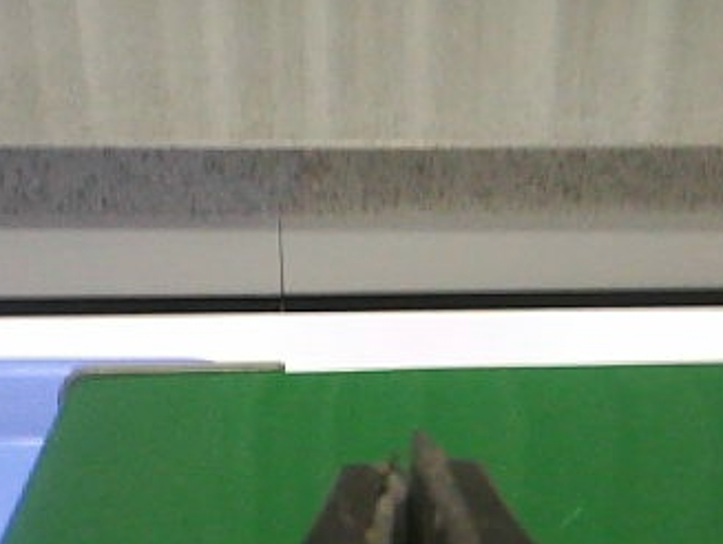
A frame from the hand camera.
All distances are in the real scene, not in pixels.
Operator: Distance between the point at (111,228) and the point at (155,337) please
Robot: 6 cm
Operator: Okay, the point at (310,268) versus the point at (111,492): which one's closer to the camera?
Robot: The point at (111,492)
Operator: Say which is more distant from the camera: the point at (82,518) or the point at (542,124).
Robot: The point at (542,124)
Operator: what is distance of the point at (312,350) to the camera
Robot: 55 cm
